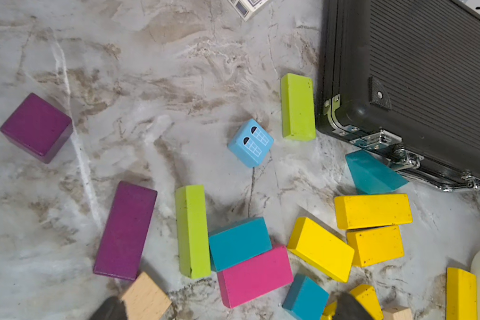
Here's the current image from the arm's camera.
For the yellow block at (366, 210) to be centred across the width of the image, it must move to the left.
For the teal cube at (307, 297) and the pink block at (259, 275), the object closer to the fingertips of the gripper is the pink block.
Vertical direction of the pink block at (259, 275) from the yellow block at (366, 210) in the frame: down
